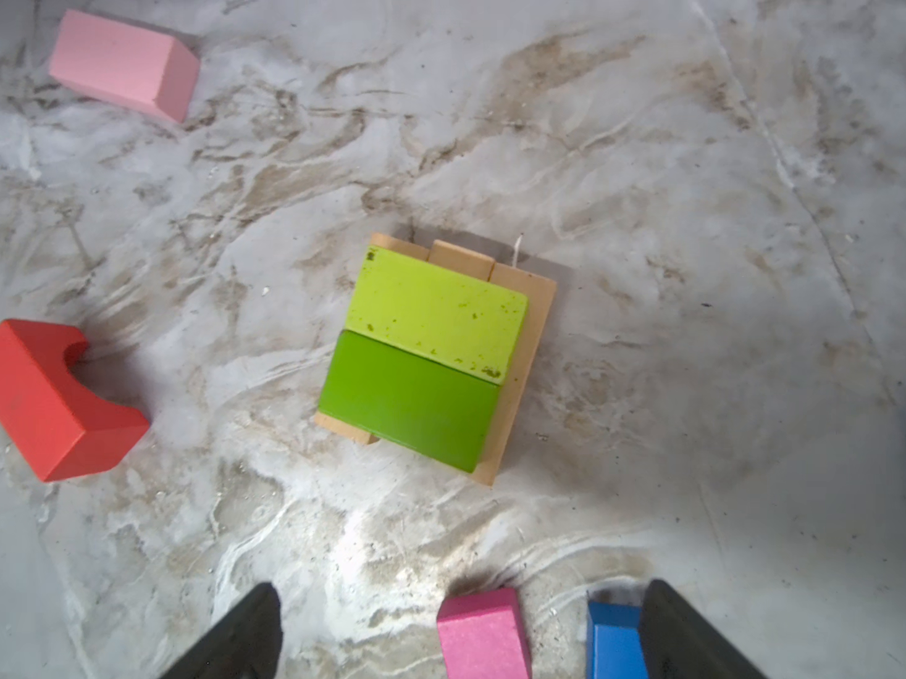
* **offset from gripper axis to the tower @ column 423, row 397:** left 1.1 cm, then up 1.4 cm
* **jaw alignment to the pink block @ column 125, row 60:** left 14.4 cm, then up 11.7 cm
* **axial distance tip to the pink block @ column 125, row 60:** 16.0 cm
